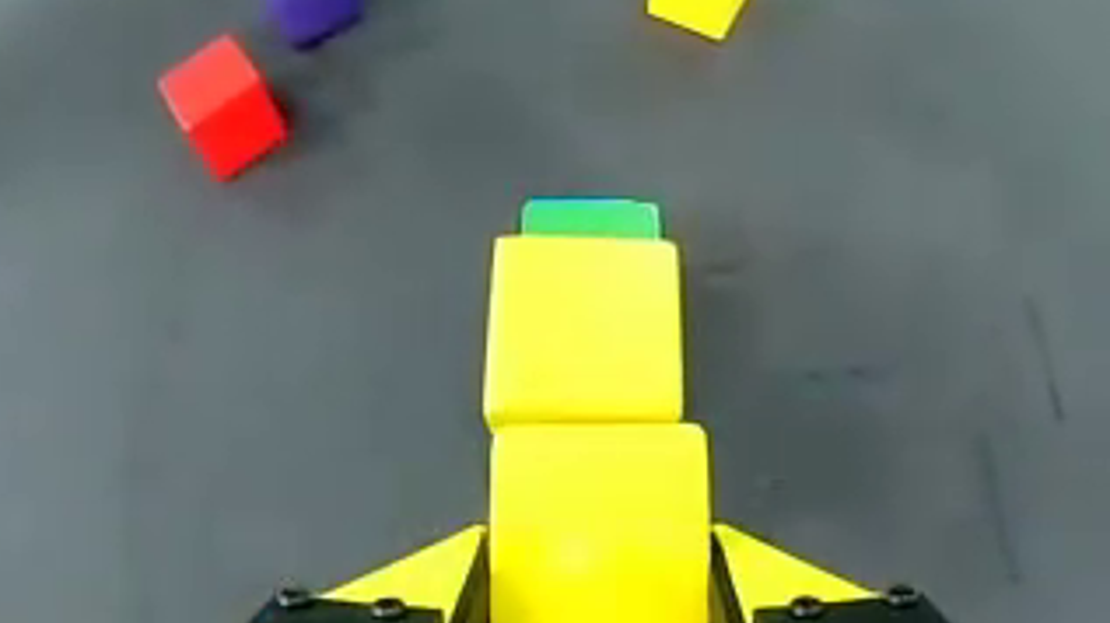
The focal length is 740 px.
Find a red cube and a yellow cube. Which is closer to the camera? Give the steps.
Red cube: at (225, 110), depth: about 20.4 cm
Yellow cube: at (597, 519), depth: about 9.6 cm
Depths: 9.6 < 20.4
Closer: yellow cube
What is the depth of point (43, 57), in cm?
24.7
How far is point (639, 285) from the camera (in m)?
0.12
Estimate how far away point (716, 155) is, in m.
0.24
